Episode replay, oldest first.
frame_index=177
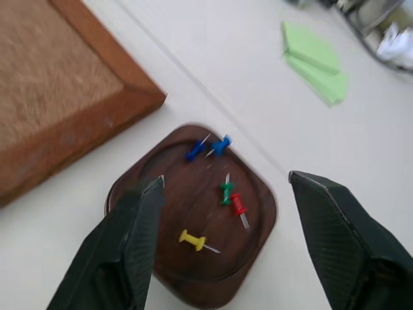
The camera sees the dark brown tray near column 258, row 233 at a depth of 17.4 centimeters.
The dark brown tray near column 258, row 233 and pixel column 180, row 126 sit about 9.2 centimeters from each other.
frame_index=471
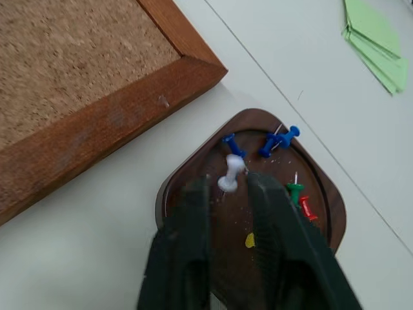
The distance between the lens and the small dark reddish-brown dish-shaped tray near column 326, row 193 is 16.1 centimeters.
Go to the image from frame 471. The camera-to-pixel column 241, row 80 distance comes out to 17.2 centimeters.
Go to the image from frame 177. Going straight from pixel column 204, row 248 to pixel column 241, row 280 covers 3.2 centimeters.
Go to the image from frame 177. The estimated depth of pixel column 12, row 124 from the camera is 13.0 centimeters.
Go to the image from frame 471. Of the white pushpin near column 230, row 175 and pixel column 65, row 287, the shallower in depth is pixel column 65, row 287.
